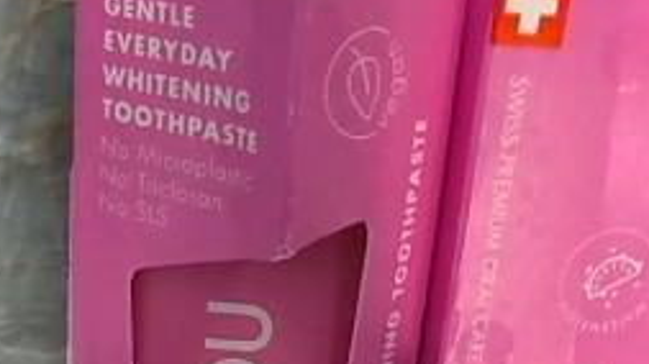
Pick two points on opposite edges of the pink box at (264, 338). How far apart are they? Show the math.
True span ≈ 4.8 cm
Opposite edges: (71, 333), (417, 342)
Apparent span = sqrt((417 - 71)^2 + (342 - 333)^2) = 346 px
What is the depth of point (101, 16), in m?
0.126
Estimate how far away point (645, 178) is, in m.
0.137
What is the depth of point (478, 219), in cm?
13.3
